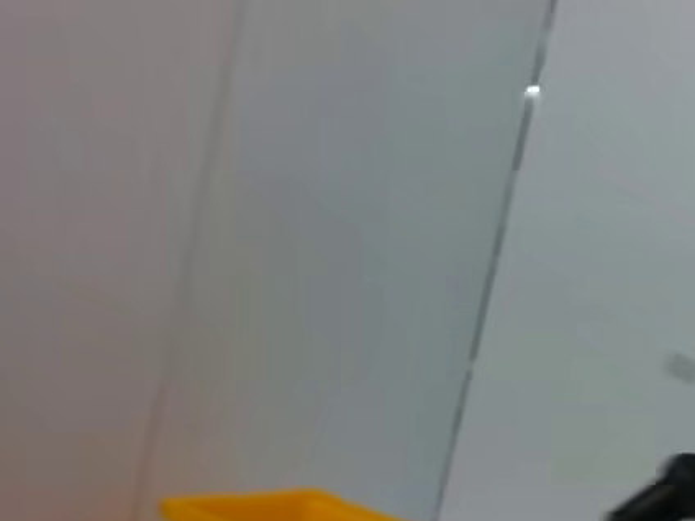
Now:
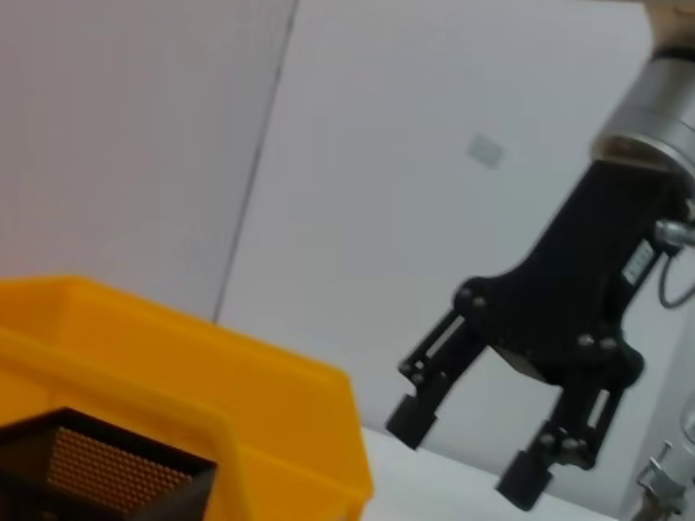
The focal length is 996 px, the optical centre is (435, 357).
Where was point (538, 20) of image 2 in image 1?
out of view
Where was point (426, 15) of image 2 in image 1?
[626, 248]
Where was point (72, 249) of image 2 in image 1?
[311, 467]
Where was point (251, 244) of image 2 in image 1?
[467, 462]
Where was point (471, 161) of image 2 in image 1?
[675, 377]
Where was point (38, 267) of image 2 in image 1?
[282, 484]
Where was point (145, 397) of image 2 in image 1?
out of view
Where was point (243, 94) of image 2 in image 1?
[460, 326]
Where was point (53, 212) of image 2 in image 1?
[297, 434]
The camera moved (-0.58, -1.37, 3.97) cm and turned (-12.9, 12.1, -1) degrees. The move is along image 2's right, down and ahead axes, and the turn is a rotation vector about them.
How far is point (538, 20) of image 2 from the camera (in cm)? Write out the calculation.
Match in image 1: out of view, so can't triangulate
Estimated depth ≈ 81.0 cm
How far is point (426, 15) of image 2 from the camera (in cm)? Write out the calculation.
Match in image 1: (626, 248)
Lens distortion: small
With the camera's turn undone = (626, 248) rotated by (12.9, -12.1, 1) degrees = (421, 16)
Disparity in x = 421 - 426 = -5 px, too small to triangulate
Estimated depth ≈ 82.8 cm
